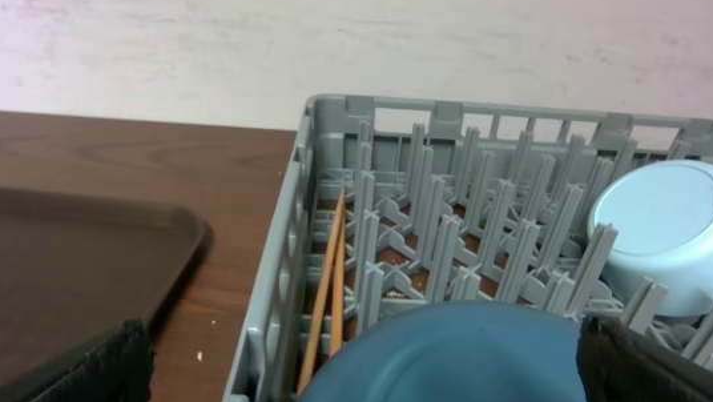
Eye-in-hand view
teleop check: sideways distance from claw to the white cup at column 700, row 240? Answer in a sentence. Compared with the fingertips, the white cup at column 700, row 240 sits off to the side by 0.220 metres to the right.
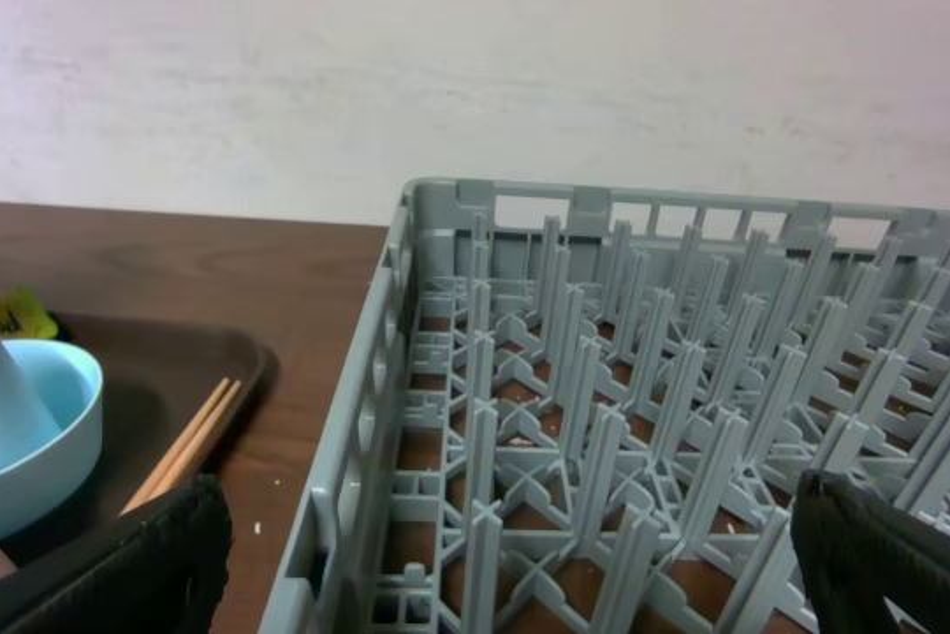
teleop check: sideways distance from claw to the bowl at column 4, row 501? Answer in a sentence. Compared with the fingertips, the bowl at column 4, row 501 sits off to the side by 0.218 metres to the left.
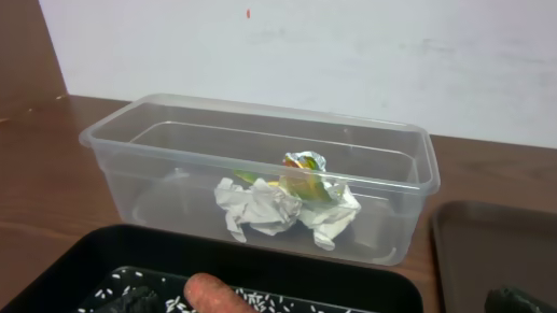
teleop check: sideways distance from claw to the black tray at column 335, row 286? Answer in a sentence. Compared with the fingertips, the black tray at column 335, row 286 sits off to the side by 0.011 metres to the right.
